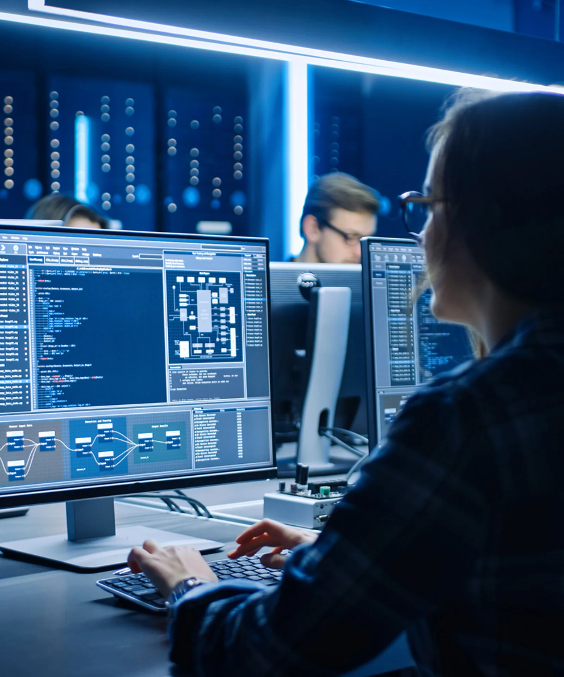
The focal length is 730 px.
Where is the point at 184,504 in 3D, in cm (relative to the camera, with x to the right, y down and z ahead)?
(-20, 34, 150)

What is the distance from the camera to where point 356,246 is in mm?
3053

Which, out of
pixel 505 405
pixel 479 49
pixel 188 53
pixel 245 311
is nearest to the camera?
pixel 505 405

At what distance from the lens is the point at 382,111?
478cm

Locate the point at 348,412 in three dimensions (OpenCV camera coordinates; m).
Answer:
(0.17, 0.19, 1.87)

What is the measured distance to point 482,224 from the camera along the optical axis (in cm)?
62

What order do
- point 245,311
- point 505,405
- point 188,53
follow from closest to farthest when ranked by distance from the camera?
1. point 505,405
2. point 245,311
3. point 188,53

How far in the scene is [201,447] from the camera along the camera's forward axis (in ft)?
3.84

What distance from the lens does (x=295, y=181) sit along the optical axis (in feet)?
14.0

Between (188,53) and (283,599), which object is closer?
(283,599)

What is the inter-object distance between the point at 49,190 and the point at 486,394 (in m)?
3.98

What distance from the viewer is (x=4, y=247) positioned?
1029 millimetres

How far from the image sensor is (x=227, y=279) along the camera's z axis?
1.21 metres

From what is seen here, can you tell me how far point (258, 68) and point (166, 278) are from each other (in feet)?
12.3

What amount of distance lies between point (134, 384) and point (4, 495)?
0.24 meters

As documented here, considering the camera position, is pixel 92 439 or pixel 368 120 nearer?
pixel 92 439

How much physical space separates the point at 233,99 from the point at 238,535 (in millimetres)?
3845

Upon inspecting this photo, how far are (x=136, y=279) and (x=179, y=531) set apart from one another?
445 mm

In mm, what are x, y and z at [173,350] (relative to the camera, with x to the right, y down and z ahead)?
(-171, 19, 1157)

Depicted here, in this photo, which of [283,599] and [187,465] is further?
[187,465]

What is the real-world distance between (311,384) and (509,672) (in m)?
1.15

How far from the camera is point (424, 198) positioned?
756 millimetres

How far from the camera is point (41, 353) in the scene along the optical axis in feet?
3.43
